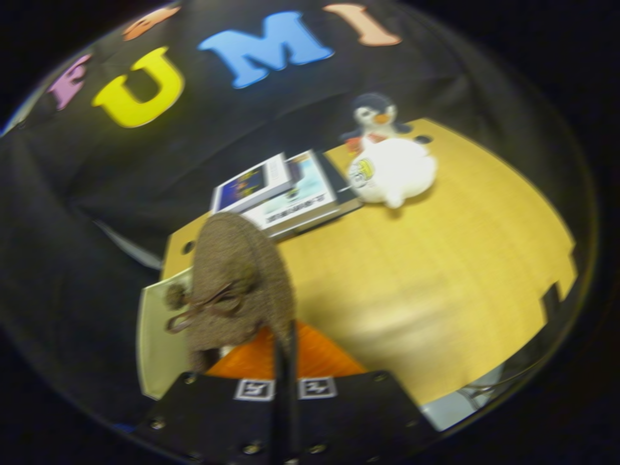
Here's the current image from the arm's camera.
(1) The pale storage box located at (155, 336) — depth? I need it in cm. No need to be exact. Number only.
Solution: 27
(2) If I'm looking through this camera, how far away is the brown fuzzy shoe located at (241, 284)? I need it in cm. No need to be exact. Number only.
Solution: 13
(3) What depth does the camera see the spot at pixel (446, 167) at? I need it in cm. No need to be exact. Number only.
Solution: 44
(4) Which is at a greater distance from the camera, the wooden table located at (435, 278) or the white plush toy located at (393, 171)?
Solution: white plush toy
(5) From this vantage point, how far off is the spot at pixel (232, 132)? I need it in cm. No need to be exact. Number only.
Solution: 61
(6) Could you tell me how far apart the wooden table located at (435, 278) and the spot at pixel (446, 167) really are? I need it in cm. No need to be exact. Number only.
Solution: 34
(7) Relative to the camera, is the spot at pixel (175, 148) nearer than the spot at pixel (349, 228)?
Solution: no
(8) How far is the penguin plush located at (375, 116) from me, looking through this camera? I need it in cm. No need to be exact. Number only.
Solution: 40
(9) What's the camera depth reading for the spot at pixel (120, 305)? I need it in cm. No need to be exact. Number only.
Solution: 58
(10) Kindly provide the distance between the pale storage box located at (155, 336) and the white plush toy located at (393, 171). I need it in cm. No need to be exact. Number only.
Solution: 59
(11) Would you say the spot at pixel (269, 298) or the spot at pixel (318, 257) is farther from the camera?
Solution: spot at pixel (318, 257)
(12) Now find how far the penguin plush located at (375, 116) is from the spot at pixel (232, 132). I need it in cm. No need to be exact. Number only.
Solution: 47
